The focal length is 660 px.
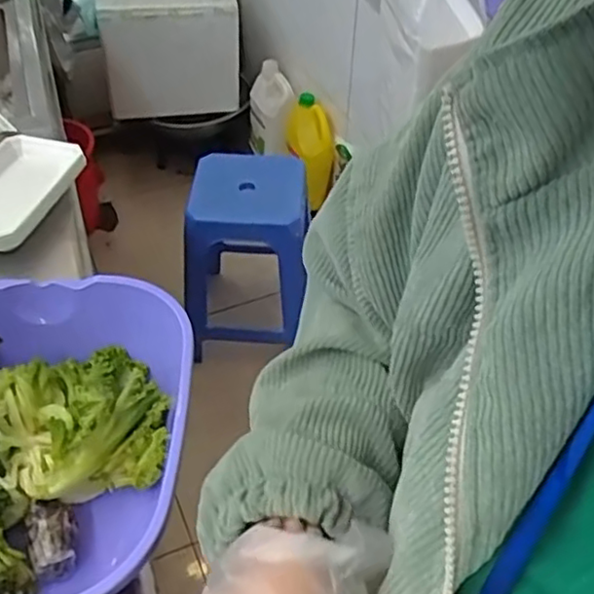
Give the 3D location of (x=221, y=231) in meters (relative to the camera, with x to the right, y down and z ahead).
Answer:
(-0.168, -0.146, 1.473)

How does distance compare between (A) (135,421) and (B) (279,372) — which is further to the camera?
(A) (135,421)

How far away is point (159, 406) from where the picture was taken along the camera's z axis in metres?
0.58

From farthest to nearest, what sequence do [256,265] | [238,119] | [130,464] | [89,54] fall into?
[89,54], [238,119], [256,265], [130,464]

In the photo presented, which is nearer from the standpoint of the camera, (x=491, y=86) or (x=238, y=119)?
(x=491, y=86)

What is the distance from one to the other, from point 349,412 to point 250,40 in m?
1.76

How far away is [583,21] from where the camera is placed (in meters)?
0.19

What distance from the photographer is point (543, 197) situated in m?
0.23

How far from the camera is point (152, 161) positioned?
2.23m

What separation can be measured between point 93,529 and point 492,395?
0.42 meters

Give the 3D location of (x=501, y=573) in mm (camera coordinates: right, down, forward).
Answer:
(74, 100, 243)

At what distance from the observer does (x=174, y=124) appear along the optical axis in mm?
2113

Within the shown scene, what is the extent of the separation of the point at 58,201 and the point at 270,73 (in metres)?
1.29

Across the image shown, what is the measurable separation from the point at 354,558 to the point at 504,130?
17.0 cm

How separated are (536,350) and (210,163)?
1408 mm

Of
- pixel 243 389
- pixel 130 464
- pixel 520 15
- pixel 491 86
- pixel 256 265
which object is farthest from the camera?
pixel 256 265

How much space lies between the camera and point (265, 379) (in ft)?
1.29

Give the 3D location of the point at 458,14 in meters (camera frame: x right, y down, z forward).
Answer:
(0.230, -0.404, 0.953)

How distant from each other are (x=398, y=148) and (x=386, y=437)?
0.15 metres

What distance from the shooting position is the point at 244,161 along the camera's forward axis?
5.139ft

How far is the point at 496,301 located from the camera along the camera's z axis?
0.24m

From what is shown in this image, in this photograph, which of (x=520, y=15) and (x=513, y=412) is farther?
(x=520, y=15)

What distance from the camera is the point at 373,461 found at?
1.137 feet
